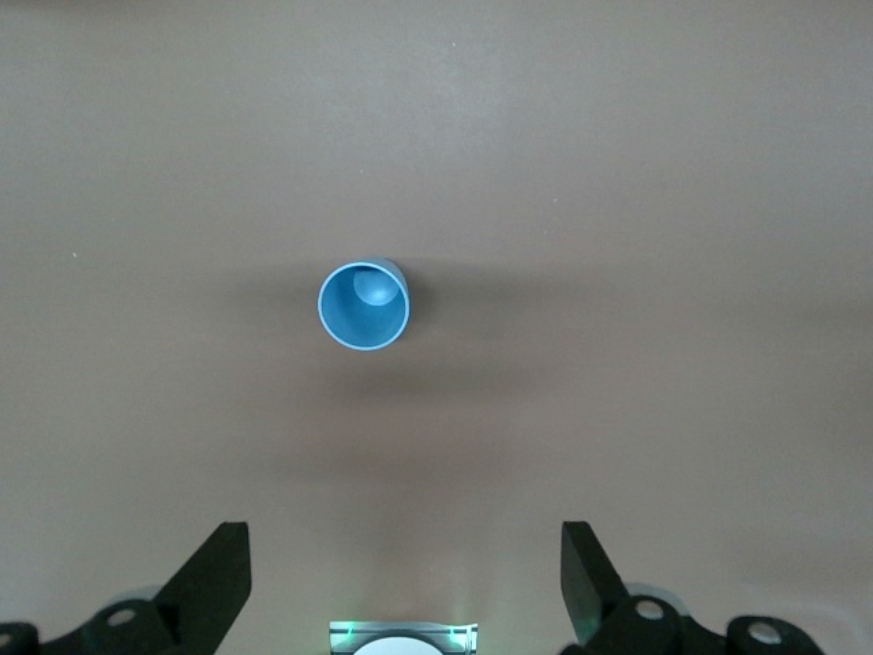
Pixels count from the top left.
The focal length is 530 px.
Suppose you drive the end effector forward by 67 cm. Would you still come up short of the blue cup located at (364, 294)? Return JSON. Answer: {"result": false}
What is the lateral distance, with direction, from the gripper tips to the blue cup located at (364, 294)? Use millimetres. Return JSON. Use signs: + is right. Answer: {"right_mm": -70}
